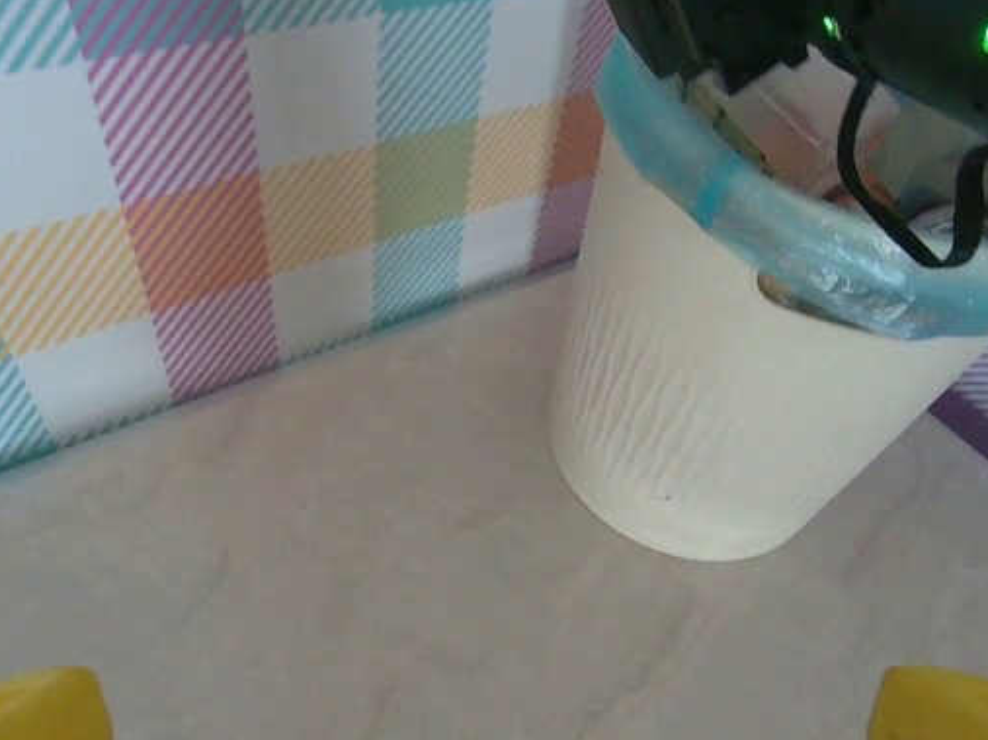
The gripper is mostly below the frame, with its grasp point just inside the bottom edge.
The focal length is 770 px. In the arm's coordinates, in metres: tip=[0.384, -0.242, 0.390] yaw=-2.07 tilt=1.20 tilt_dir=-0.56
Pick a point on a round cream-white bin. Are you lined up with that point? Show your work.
Round cream-white bin: at (717, 411)
Going straight down, the gripper lands: below the picture
Gap right in the picture ≈ 0.158 m
Gap up in the picture ≈ 0.250 m
Picture right, in the arm's axes = (cos(yaw), sin(yaw)) = (cos(-2.07), sin(-2.07)) = (-0.479, -0.878)
Picture up, in the arm's axes = (-sin(yaw), cos(yaw)) = (0.878, -0.479)
Move = gap right * picture right + gap up * picture up = 0.158 * (-0.479, -0.878) + 0.250 * (0.878, -0.479) = (0.144, -0.258) m
Goal = tip + move = (0.384, -0.242) + (0.144, -0.258) = (0.528, -0.500) m
Length of the move = sqrt(0.144^2 + (-0.258)^2) = 0.295 m
Lined up (within 0.02 m)? 0.295 >= 0.02, so no
